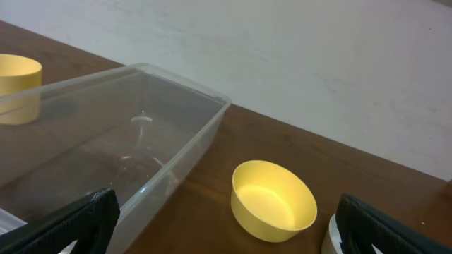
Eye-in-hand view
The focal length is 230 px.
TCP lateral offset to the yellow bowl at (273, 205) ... 7.4 cm to the right
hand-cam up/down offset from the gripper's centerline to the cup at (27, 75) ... 0.8 cm up
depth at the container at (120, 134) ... 39.0 cm
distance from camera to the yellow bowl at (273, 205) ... 34.8 cm
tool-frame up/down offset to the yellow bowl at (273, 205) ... 18.3 cm down
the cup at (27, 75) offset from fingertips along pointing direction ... 22.5 cm
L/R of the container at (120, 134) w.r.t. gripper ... Left
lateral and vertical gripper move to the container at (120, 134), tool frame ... 17.9 cm to the left / 10.4 cm down
